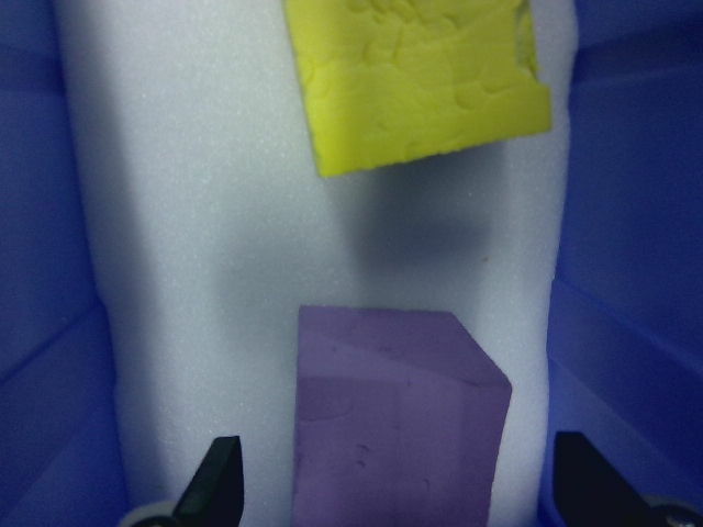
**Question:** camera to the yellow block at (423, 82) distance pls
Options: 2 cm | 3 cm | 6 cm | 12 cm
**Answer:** 12 cm

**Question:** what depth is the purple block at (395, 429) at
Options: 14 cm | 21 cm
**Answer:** 14 cm

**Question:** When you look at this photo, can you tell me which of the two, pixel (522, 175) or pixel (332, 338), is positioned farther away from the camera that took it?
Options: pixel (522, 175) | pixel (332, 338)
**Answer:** pixel (522, 175)

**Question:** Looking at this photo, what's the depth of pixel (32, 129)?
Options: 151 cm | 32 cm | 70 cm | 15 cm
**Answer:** 15 cm

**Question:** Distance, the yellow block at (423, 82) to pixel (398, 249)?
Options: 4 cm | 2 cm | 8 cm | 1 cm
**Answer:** 8 cm

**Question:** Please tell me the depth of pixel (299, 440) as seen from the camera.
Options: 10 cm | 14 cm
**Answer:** 14 cm

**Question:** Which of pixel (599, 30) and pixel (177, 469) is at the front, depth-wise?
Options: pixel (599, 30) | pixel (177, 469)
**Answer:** pixel (599, 30)

